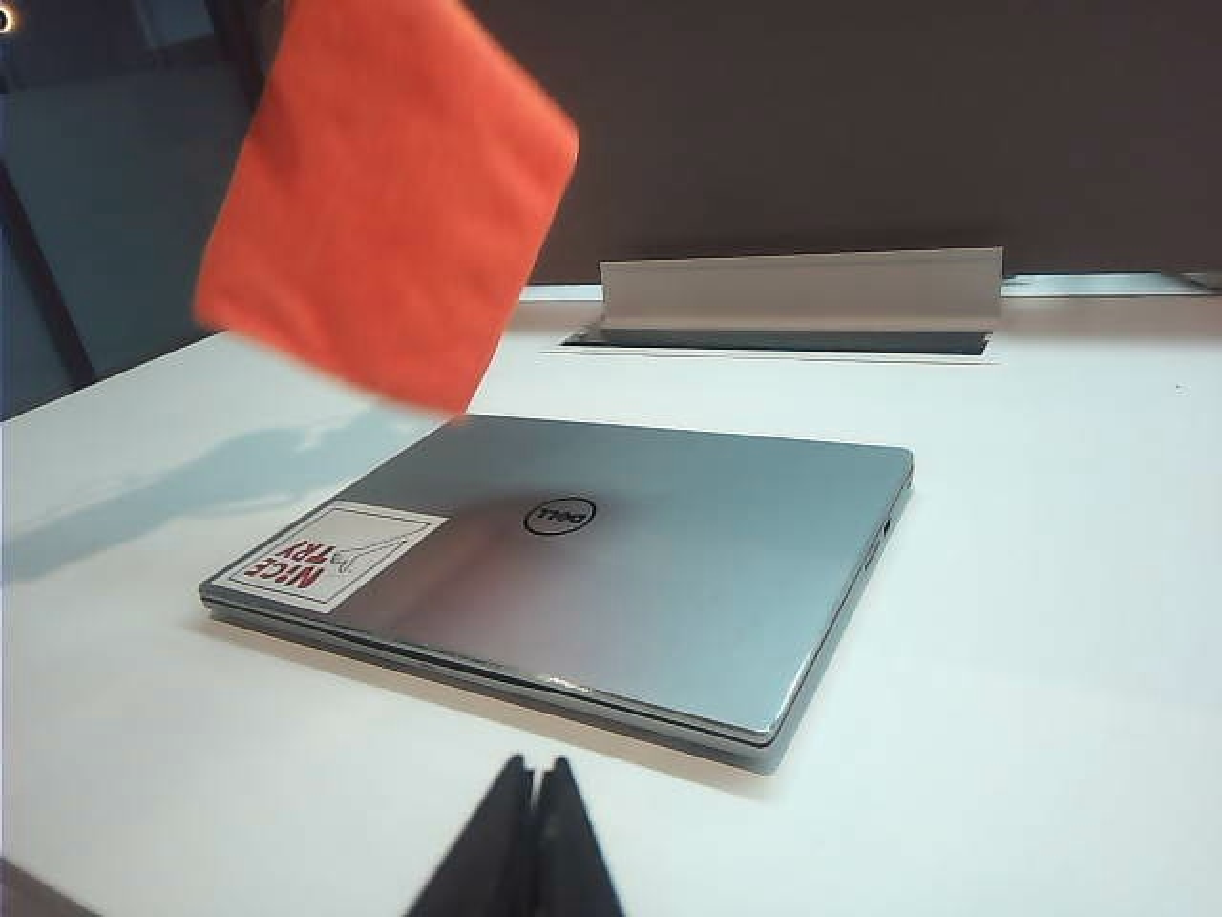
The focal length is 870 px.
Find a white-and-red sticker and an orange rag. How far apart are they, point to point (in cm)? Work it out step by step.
White-and-red sticker: pixel (312, 568), depth ≈ 45.6 cm
Orange rag: pixel (405, 163), depth ≈ 43.2 cm
Gap across the image ≈ 21.1 cm
Depth gap = 45.6 − 43.2 = 2.4 cm
Distance = √(gap across the image² + depth gap²) = √(21.1² + 2.4²) = 21.2 cm
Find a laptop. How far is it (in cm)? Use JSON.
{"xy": [638, 581], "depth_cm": 39.7}
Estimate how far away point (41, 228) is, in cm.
212.5
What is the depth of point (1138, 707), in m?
0.313
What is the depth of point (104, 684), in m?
0.421
